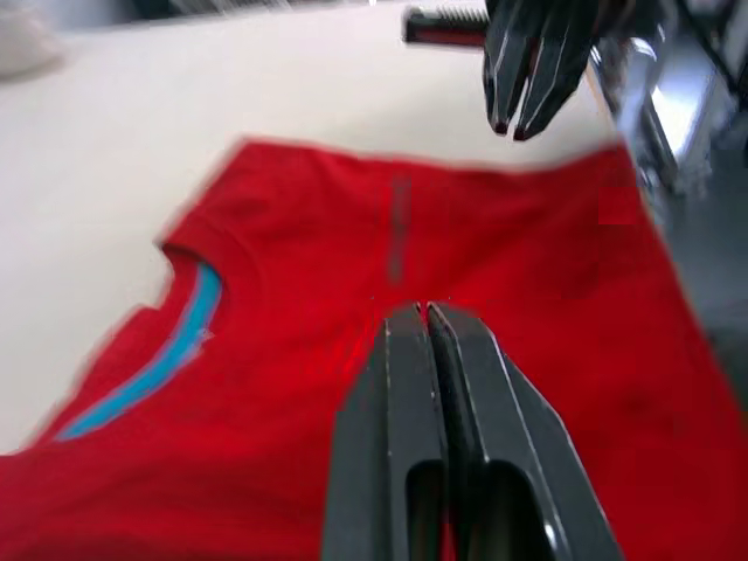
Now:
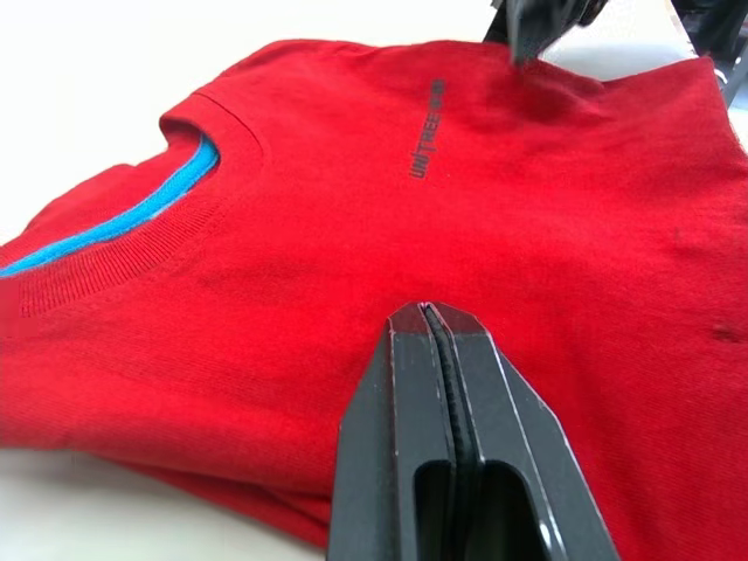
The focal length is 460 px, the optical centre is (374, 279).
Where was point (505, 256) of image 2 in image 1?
hidden
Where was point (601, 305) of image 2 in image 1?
hidden
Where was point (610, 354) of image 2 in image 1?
hidden
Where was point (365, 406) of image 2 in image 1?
on the gripper
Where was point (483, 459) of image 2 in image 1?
on the gripper
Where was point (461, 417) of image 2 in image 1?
on the gripper
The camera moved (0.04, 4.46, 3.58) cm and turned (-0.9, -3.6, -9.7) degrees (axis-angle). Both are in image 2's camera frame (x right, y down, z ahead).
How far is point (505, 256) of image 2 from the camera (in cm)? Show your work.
Same point in image 1: hidden, so can't triangulate
Depth by eye ~ 11.7 cm
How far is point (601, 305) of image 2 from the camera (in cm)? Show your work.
Same point in image 1: hidden, so can't triangulate
Depth by eye ~ 10.8 cm
